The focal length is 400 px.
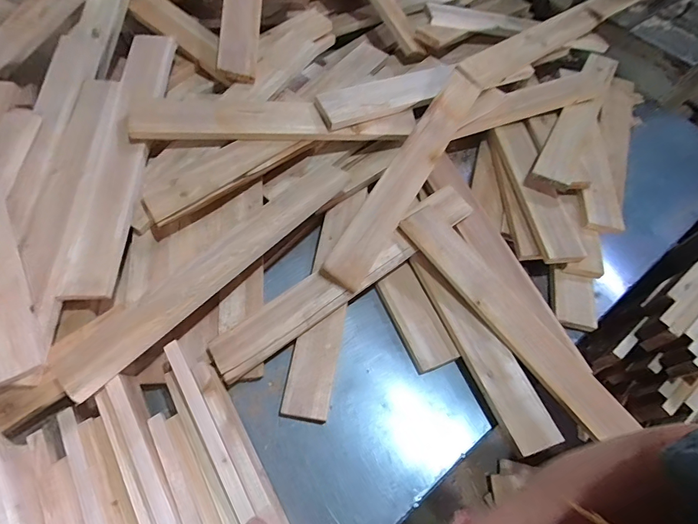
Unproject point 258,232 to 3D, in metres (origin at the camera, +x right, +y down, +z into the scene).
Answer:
(-0.142, -0.047, 0.624)

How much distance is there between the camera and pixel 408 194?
2.321 ft

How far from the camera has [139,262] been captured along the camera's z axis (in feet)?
2.083

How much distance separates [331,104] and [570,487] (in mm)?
664

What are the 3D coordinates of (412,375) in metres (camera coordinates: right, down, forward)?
(0.103, 0.183, 0.641)

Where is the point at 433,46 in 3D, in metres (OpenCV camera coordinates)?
(0.199, -0.509, 0.939)

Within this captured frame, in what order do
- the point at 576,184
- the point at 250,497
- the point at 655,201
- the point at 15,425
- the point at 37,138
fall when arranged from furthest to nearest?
the point at 655,201 > the point at 576,184 > the point at 37,138 > the point at 15,425 > the point at 250,497

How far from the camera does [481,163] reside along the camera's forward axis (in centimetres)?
89.3

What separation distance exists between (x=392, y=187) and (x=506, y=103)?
39.3 centimetres

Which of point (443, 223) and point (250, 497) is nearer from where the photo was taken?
point (250, 497)

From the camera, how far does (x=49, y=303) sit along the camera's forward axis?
562mm

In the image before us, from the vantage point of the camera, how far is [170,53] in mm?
752

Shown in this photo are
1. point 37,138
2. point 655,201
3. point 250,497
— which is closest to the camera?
point 250,497

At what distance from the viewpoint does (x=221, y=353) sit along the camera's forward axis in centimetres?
58.9

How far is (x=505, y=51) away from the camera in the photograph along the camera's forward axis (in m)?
0.877

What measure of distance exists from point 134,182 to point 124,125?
4.08 inches

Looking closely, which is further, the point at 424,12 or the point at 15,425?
the point at 424,12

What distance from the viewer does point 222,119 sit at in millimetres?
702

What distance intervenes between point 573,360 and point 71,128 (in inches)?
35.51

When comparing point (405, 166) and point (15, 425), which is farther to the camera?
point (405, 166)

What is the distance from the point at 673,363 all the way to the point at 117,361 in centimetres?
92.3

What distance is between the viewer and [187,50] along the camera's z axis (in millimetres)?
800

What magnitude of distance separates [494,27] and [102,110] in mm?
914
